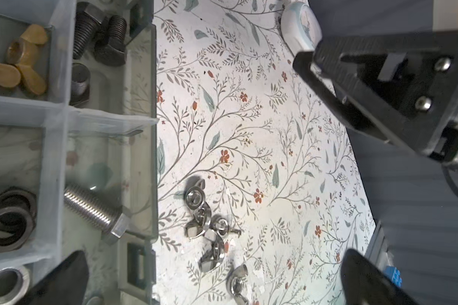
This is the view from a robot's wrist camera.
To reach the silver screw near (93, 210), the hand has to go left.
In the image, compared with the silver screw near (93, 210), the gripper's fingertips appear lower.
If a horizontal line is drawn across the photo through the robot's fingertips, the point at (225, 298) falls below it.
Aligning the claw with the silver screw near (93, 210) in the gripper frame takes 8.4 cm to the left and 4.9 cm down.
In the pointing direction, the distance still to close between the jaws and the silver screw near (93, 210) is 7.6 cm.
